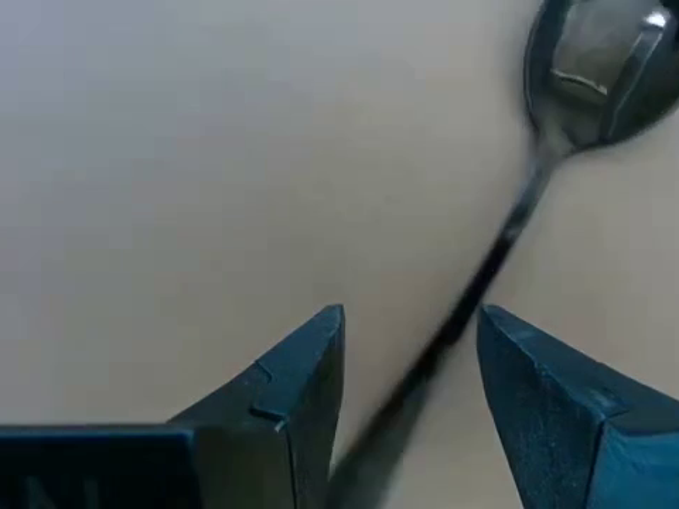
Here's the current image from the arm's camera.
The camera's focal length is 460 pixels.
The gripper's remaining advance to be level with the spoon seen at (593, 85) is 0.032 metres.
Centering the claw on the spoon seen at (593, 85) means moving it 0.045 metres to the right and 0.056 metres up.
